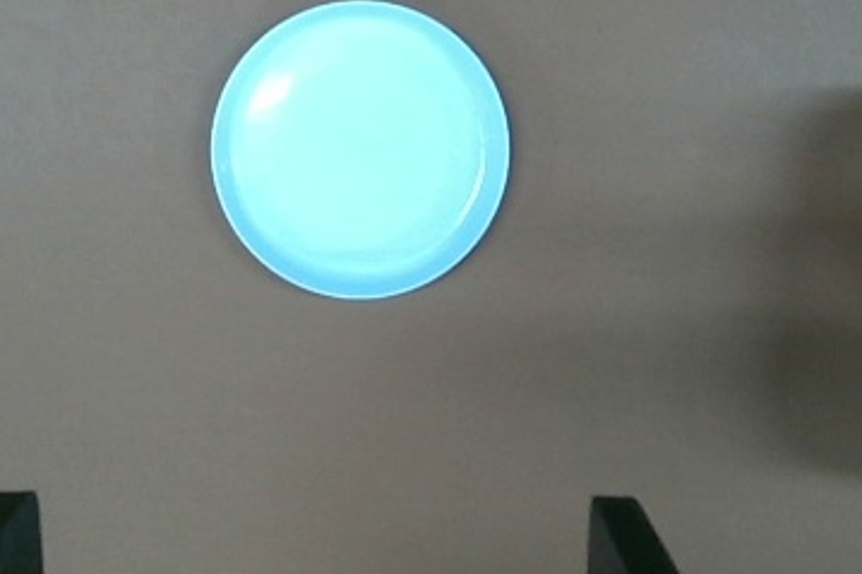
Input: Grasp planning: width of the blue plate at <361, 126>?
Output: About 18.6 cm
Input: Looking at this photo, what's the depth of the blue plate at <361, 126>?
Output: About 59.3 cm
